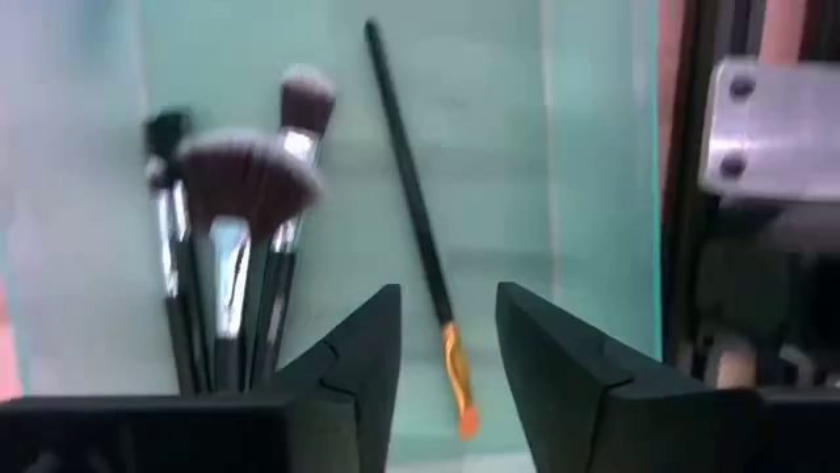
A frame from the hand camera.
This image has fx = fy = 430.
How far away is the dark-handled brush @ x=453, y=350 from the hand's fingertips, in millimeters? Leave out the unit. 87
